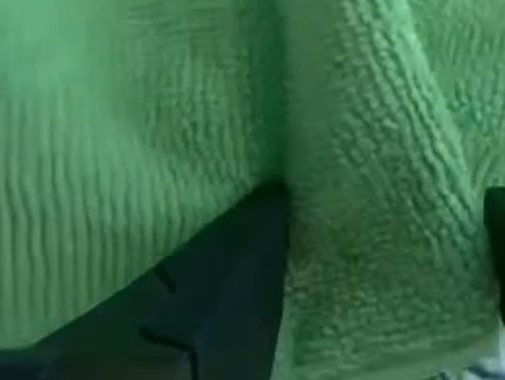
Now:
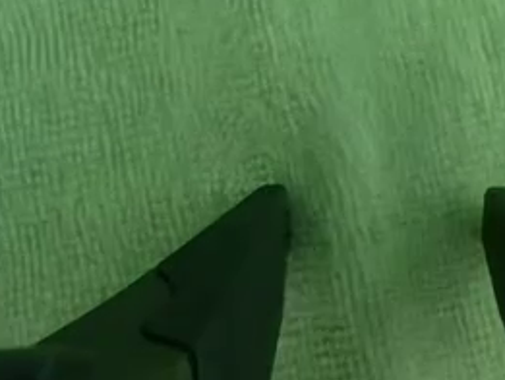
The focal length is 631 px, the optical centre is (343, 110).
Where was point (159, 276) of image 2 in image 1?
on the gripper
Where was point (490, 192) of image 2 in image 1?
on the gripper
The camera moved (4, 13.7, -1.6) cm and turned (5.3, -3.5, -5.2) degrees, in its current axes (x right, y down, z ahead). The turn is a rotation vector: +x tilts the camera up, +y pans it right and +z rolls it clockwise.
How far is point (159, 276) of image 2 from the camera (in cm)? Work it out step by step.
In image 1: it moves with the camera, so can't triangulate
Depth ≈ 7.1 cm
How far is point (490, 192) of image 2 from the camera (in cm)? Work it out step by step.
In image 1: it moves with the camera, so can't triangulate
Depth ≈ 10.6 cm
